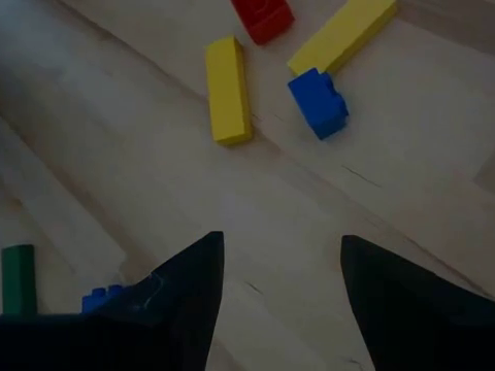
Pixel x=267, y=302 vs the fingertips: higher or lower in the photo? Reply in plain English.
Pixel x=267, y=302 is lower in the photo.
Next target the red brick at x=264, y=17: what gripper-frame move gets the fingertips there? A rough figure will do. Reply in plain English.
0.01 m left, 0.08 m up and 0.15 m forward.
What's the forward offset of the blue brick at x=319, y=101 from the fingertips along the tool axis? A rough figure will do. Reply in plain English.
About 0.10 m.
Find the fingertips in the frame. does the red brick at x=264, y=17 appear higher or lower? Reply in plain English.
In the frame, the red brick at x=264, y=17 appears higher than the fingertips.
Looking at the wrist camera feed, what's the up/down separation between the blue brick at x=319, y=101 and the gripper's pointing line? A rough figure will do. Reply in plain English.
The blue brick at x=319, y=101 is 0.03 m up.
